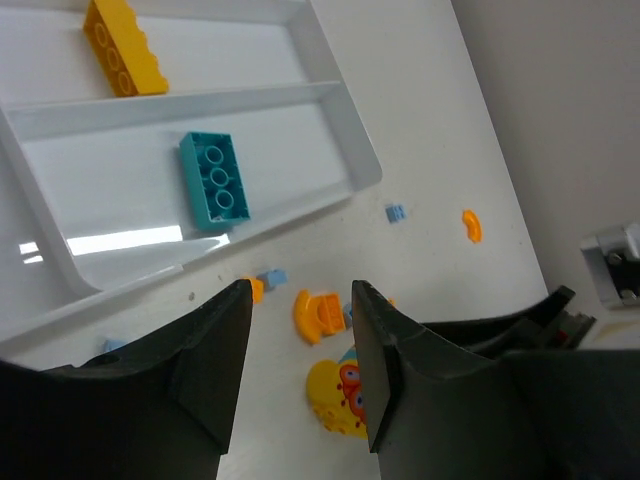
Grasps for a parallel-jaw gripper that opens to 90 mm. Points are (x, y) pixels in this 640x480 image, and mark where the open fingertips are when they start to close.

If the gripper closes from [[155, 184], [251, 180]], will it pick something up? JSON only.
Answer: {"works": true}

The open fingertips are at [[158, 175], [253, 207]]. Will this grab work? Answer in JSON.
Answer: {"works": true}

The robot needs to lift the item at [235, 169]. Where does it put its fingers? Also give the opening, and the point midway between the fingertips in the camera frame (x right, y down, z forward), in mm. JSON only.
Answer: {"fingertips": [[177, 129], [243, 236]], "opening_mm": 88, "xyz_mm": [-79, -44, 279]}

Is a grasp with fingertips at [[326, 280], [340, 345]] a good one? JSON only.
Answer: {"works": true}

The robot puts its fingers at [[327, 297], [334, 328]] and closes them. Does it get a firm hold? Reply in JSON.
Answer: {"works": false, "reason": "too_narrow"}

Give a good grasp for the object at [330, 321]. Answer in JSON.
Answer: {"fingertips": [[325, 286], [336, 340]]}

